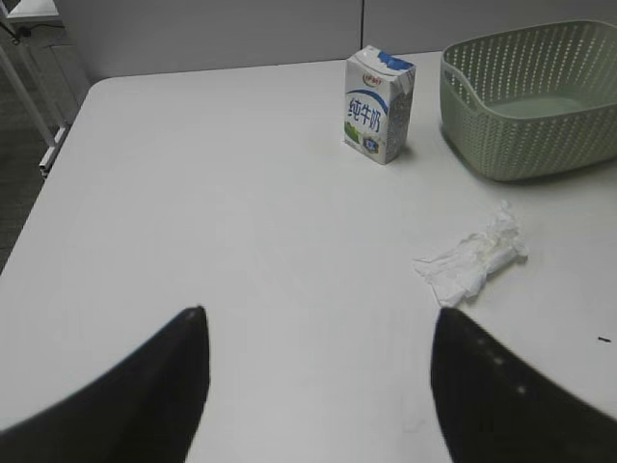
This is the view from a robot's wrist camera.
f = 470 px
Tell me the distance between the camera and the spot at (136, 342).
A) 37.1 centimetres
B) 24.1 centimetres
C) 88.1 centimetres
D) 57.2 centimetres
A
How far from the camera would you say the grey-and-blue carton @ (380, 107) is?
A) 46.6 centimetres
B) 81.5 centimetres
A
In this image, which is closer: the spot at (256, 299) or the spot at (304, 162)?
A) the spot at (304, 162)
B) the spot at (256, 299)
B
Quick one: depth of the spot at (572, 238)?
A) 21.5 centimetres
B) 165.9 centimetres
C) 83.9 centimetres
D) 42.5 centimetres
D
